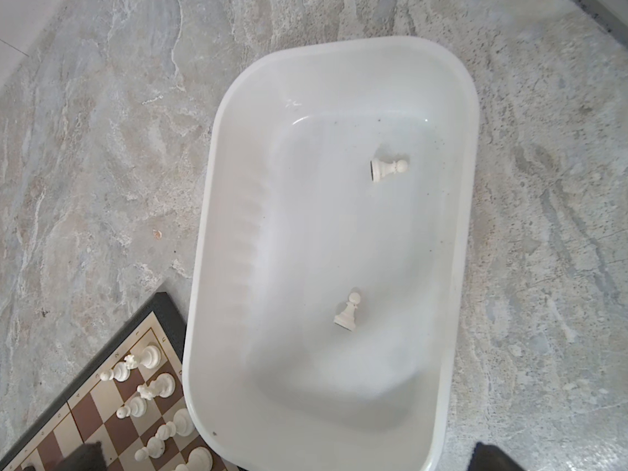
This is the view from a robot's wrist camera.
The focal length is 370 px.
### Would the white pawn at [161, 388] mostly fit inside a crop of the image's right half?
no

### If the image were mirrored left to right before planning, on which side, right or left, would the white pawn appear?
right

